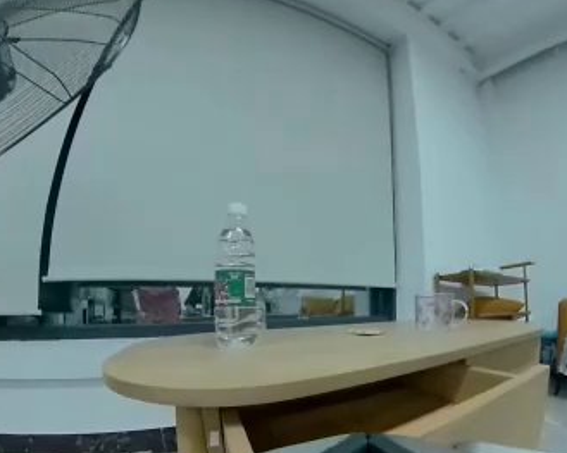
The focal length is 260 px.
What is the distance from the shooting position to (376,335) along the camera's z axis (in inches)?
18.31

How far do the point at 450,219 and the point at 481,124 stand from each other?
123.1 cm

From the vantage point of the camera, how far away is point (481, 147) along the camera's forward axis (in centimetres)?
184.9

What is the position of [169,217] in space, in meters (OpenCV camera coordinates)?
(-0.481, -0.050, 1.160)

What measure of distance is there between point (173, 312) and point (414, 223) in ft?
4.58

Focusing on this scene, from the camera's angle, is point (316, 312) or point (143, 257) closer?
point (143, 257)

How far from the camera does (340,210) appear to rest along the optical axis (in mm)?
1451

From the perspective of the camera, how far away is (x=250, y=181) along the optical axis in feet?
4.34

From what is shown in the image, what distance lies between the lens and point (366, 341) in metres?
0.38

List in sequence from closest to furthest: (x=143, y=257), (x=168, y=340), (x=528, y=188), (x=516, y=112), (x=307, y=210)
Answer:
(x=168, y=340)
(x=143, y=257)
(x=307, y=210)
(x=528, y=188)
(x=516, y=112)

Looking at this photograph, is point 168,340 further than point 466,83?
No

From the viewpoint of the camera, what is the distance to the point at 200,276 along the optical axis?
1.13m

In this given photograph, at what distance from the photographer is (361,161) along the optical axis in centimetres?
159.7

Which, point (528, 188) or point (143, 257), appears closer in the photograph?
point (143, 257)

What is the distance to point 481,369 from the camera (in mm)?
258

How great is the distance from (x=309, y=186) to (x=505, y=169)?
177.0cm

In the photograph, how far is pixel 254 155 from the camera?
4.478 ft

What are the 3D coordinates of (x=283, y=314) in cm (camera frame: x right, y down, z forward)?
(-1.5, 48.9, 144.5)

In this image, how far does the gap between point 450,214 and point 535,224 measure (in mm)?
841

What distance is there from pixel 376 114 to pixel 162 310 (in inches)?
68.98

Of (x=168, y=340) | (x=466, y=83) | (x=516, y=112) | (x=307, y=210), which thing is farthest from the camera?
(x=466, y=83)

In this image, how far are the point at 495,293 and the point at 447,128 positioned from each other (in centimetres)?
128.8

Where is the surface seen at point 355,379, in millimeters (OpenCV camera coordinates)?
(61, 140, 205)
